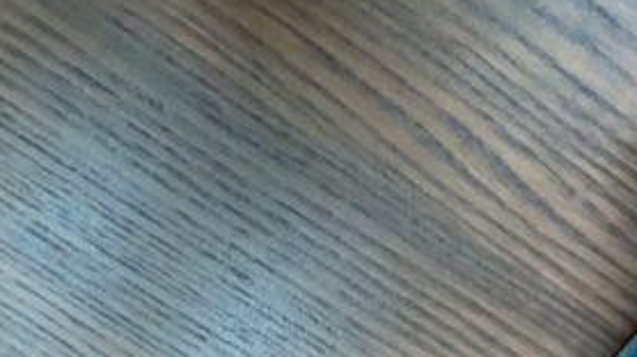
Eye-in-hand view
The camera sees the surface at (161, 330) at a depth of 6 inches.
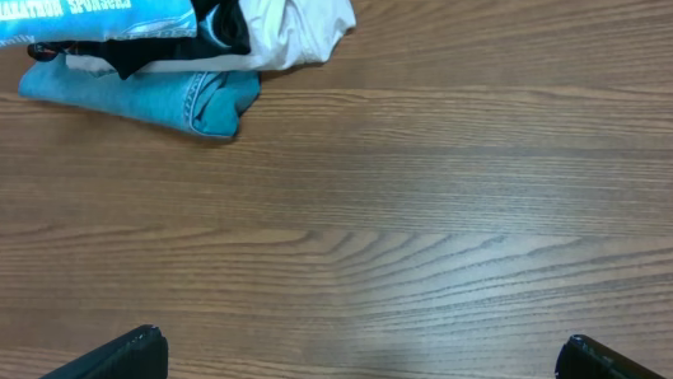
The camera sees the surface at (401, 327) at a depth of 14 inches.
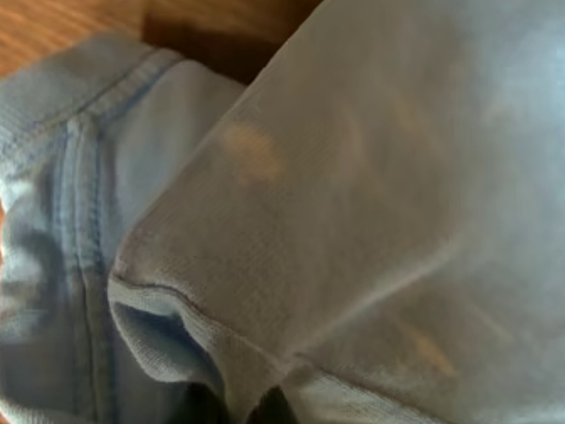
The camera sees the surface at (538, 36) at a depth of 5 inches.
